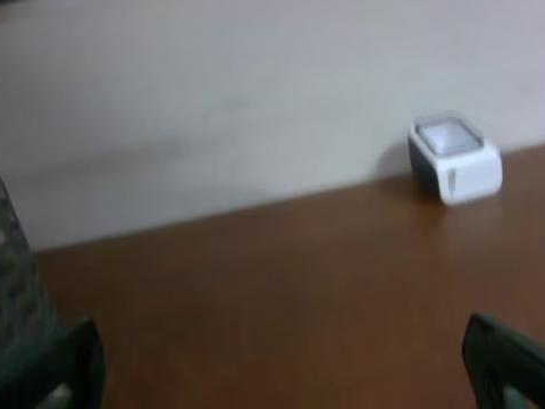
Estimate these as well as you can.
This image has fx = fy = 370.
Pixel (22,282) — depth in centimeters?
~32.1 centimeters

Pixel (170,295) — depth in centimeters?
~47.1 centimeters

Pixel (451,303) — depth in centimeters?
~34.4 centimeters

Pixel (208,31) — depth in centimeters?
~54.8 centimeters

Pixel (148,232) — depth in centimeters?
~66.3 centimeters

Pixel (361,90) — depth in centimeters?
~58.2 centimeters

